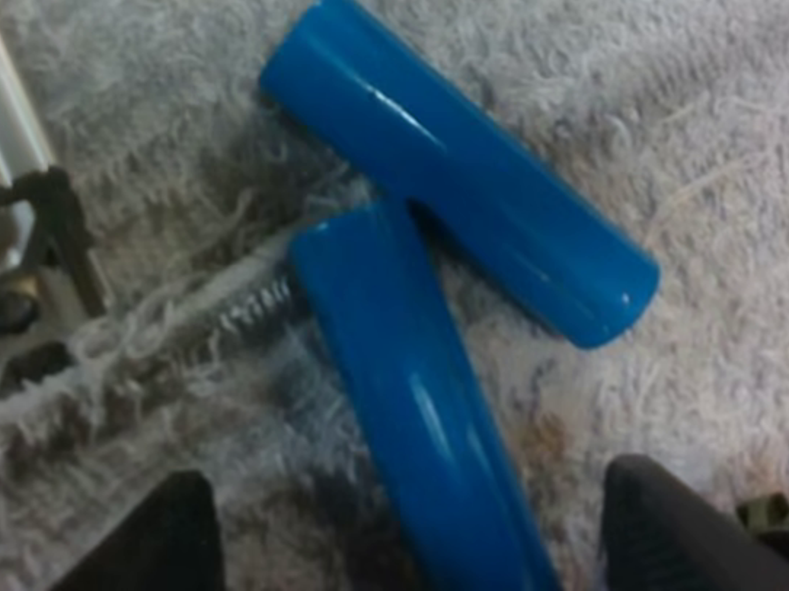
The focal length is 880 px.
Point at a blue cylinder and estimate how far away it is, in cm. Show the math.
Location: (339, 73)
Edge pixels: (291, 29), (631, 324)
Size in the image = sqrt((631 - 291)^2 + (324 - 29)^2) = 450 px
Actual size ≈ 6.4 cm
Depth = focal length * actual size / size in the image = 880 * 6.4 / 450 = 12.5 cm
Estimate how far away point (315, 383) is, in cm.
13.0
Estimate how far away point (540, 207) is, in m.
0.13
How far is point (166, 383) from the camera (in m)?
0.12
